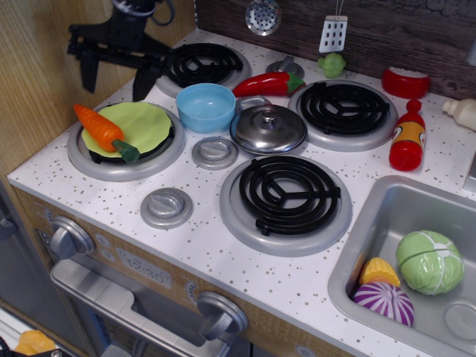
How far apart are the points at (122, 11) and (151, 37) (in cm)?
6.4
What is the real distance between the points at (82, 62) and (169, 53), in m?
0.085
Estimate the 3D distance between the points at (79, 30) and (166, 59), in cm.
8.7
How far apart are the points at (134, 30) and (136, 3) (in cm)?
3.1
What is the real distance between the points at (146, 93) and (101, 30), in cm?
7.7
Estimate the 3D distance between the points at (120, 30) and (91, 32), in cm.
3.3
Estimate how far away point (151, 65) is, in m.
0.455
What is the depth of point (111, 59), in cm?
45.2
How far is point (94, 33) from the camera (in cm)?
42.9
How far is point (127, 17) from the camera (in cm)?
39.8
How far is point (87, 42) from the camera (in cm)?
43.5
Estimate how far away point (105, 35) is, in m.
0.434
